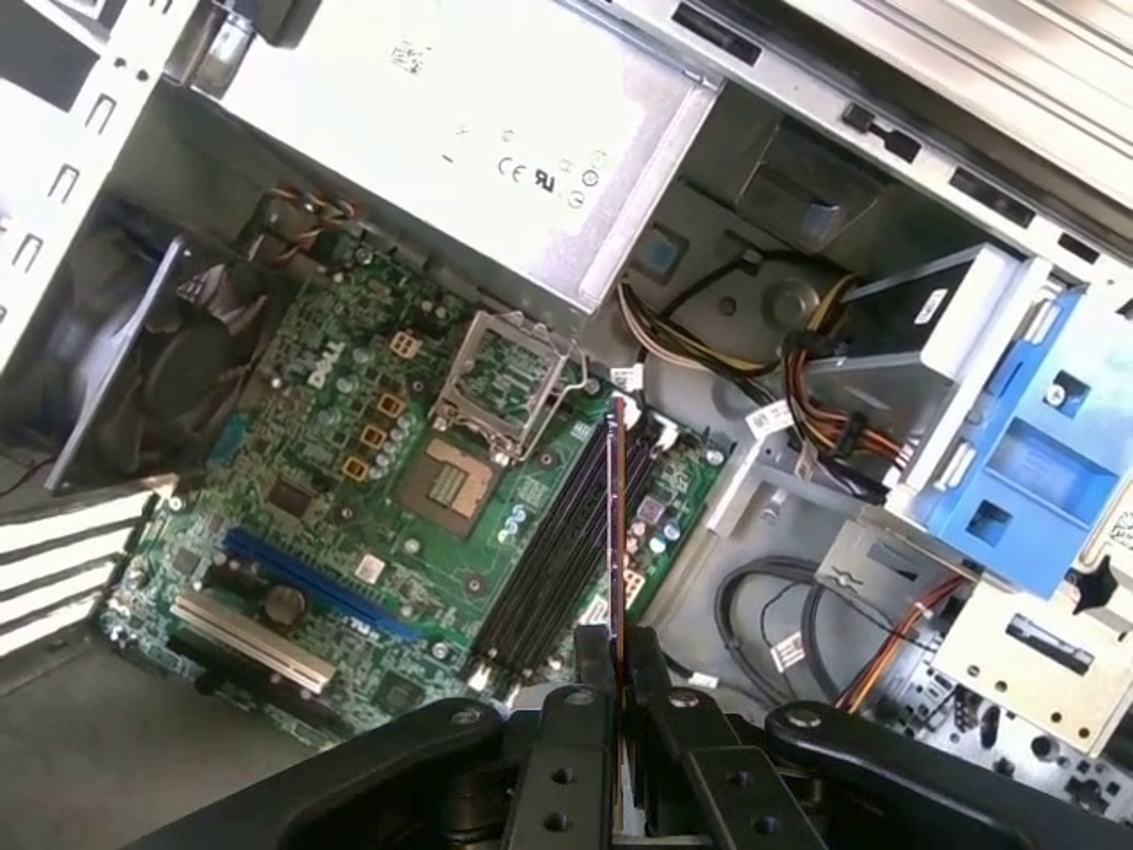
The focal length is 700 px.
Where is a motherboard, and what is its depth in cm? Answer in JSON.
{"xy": [383, 544], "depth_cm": 35.6}
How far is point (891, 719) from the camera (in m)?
0.37
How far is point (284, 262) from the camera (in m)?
0.31
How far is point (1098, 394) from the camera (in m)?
0.20
